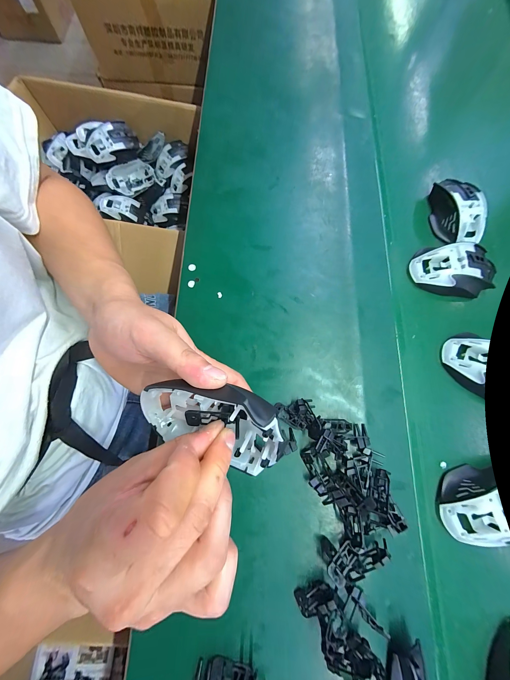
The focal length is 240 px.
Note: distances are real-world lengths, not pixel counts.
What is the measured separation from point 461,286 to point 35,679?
1213mm

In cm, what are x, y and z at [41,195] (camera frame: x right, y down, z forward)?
(-23.7, -16.0, 26.3)

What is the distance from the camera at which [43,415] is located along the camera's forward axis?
24.3 cm

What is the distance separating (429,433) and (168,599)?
31.5cm

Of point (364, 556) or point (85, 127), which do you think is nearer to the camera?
point (364, 556)

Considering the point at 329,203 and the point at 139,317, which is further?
the point at 329,203

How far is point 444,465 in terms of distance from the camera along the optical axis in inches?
10.90

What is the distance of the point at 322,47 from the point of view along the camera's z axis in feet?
1.506

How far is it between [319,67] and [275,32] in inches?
4.77

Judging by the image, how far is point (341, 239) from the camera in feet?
1.150

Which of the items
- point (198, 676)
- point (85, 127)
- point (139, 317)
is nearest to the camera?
point (139, 317)

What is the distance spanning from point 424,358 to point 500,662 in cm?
29.8

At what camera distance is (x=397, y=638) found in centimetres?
22.5

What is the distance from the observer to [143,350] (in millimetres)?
168

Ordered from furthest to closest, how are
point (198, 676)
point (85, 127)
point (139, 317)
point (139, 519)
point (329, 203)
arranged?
point (85, 127) → point (329, 203) → point (198, 676) → point (139, 317) → point (139, 519)

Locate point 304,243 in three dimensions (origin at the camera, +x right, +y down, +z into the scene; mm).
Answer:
(73, -143, 352)

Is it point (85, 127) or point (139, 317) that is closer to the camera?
point (139, 317)

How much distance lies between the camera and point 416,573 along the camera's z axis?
245mm

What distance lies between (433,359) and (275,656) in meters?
0.369

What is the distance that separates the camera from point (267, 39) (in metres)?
0.472

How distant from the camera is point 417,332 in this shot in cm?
32.3

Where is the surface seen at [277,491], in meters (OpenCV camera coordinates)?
(0.025, 0.172, 0.266)

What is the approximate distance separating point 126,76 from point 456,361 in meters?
1.327
